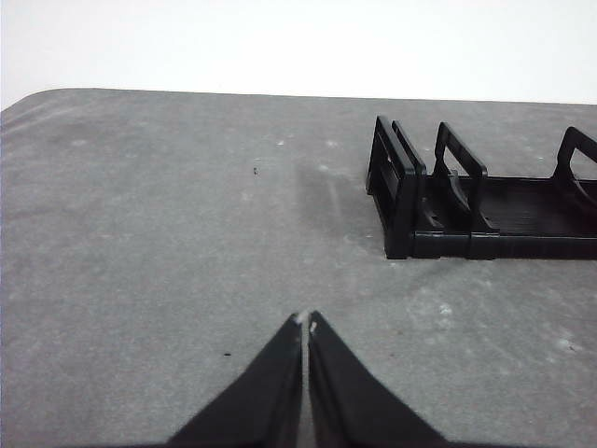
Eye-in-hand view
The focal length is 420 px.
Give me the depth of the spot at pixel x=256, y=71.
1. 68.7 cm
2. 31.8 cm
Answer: 1.
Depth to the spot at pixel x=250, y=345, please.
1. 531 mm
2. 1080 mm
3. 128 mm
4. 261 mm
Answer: 4.
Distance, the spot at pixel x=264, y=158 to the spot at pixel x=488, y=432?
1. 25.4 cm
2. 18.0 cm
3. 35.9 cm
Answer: 3.
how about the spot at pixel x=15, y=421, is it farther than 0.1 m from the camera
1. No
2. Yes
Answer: 2.
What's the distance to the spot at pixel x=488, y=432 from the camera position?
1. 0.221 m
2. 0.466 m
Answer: 1.
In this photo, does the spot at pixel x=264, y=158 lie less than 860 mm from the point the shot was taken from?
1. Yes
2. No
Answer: 1.
